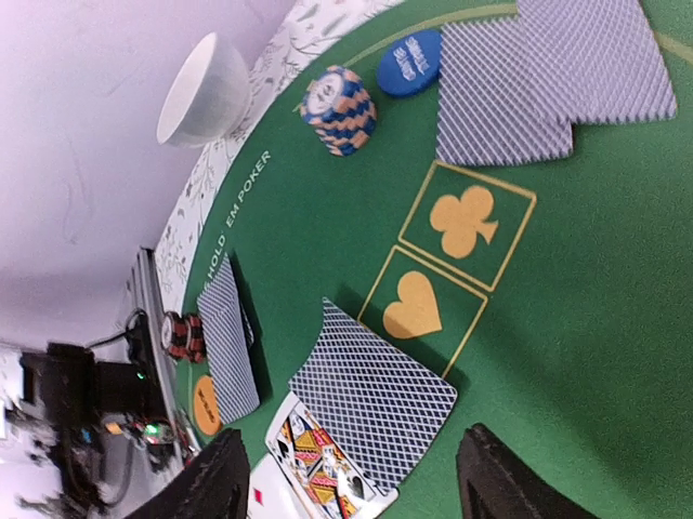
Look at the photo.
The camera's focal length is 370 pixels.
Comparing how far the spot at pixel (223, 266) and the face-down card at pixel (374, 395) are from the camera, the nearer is the face-down card at pixel (374, 395).
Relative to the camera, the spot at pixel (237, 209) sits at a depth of 11.6 in.
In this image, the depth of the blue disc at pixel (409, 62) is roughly 7.4 in.
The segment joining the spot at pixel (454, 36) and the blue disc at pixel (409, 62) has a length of 1.3 in.
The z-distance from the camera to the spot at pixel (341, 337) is 7.3 in.
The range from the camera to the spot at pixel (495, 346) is 5.2 in.
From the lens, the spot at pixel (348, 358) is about 7.1 in away.
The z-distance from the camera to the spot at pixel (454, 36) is 6.4 in.
